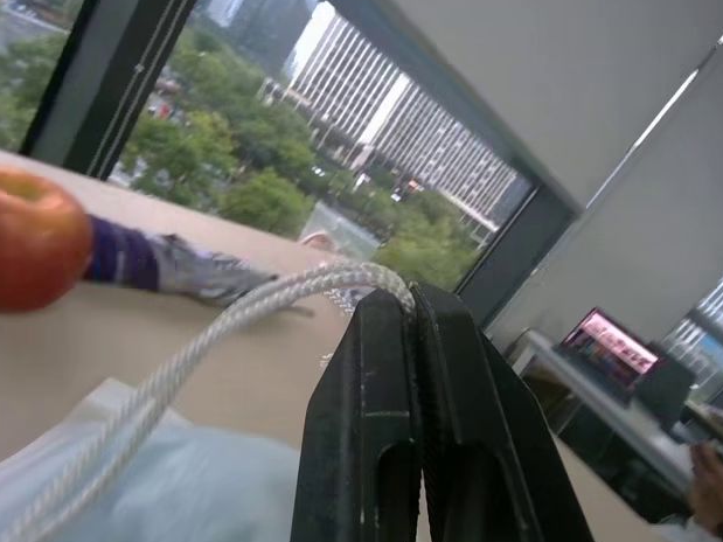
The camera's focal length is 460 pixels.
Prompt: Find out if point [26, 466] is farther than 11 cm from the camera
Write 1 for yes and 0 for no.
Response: 1

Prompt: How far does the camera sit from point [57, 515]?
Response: About 17.9 cm

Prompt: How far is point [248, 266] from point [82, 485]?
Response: About 25.9 cm

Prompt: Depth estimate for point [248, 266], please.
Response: About 43.5 cm

